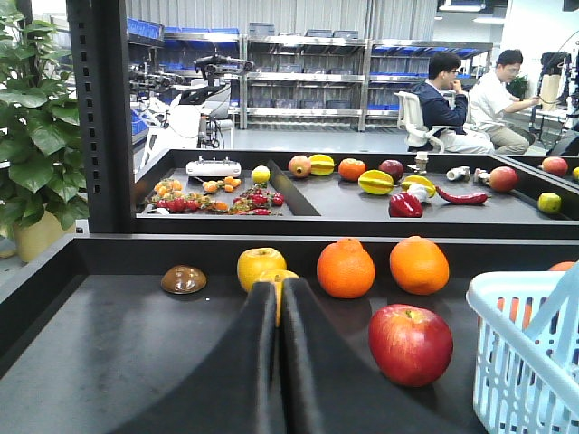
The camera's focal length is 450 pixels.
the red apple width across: 0.096 metres
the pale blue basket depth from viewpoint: 0.382 metres
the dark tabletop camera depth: 0.580 metres
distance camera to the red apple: 0.514 metres
